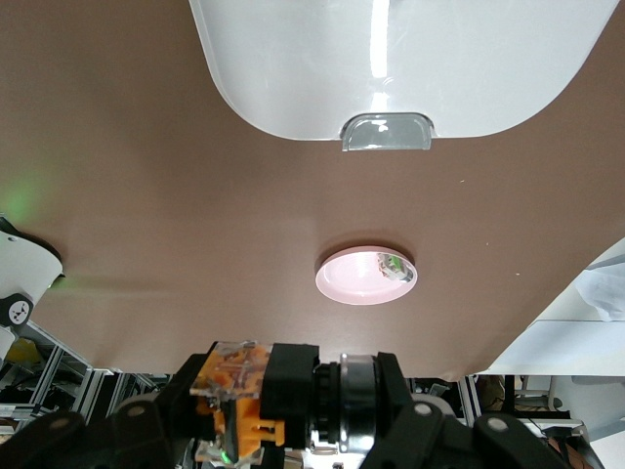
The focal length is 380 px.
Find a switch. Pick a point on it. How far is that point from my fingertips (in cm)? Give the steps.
Where the fingertips would meet: pixel (291, 381), depth: about 16.4 cm
Switch: pixel (293, 392), depth: about 12.5 cm
Ahead = object depth - fingertip depth = 12.5 - 16.4 = -3.9 cm
Right of the fingertips: about 0.3 cm
Down from the fingertips: about -1.1 cm
Straight-line distance = sqrt(ahead^2 + right^2 + down^2) = sqrt((-3.9)^2 + 0.3^2 + (-1.1)^2) = 4.1 cm
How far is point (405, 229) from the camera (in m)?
0.59
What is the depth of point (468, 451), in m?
0.10
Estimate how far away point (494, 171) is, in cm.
49.5
